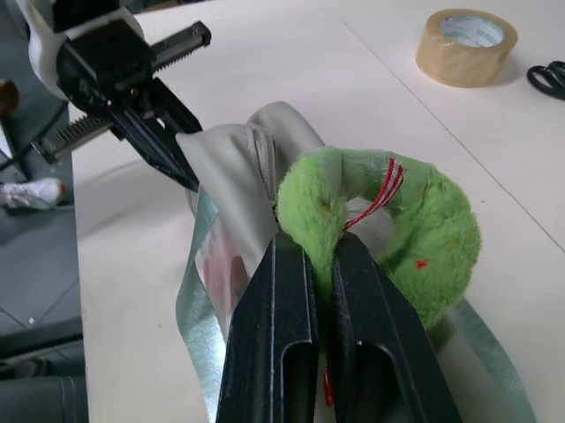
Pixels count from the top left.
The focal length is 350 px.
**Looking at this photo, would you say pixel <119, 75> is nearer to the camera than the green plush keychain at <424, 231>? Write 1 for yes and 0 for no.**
0

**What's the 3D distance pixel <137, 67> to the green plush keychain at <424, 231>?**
About 6.5 inches, straight-line.

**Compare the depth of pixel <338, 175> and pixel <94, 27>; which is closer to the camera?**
pixel <338, 175>

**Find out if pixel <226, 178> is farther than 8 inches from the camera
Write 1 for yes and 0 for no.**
0

